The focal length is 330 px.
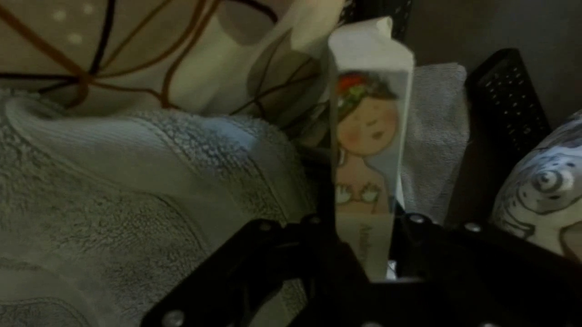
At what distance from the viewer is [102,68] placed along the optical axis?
10.8cm

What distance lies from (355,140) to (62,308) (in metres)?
0.178

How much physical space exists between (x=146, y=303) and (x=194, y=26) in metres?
0.135

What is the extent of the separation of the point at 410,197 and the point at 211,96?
25.7 centimetres

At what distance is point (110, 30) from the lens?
0.101 m

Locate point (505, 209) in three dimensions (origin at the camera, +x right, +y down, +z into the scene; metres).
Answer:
(0.149, 0.030, 0.236)

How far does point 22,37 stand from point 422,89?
0.303m

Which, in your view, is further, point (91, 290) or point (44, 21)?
point (91, 290)

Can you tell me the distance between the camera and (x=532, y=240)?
0.219m

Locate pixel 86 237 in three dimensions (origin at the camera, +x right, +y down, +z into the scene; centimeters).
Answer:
(-9.0, 3.1, 14.5)

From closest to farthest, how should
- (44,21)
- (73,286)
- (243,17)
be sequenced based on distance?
1. (44,21)
2. (243,17)
3. (73,286)

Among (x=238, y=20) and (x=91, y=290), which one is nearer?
(x=238, y=20)

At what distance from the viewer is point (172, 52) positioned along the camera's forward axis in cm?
11.9

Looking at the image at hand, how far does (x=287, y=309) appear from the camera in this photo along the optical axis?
0.146 m

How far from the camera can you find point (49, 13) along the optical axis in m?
0.088

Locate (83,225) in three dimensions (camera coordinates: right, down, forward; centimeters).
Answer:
(-8.8, 2.5, 14.0)

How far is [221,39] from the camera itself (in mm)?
129

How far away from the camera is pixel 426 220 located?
128 mm

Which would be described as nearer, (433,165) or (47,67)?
(47,67)

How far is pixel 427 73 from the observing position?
0.319 metres

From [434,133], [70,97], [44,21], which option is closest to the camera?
[44,21]

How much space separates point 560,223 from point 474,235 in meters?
0.120
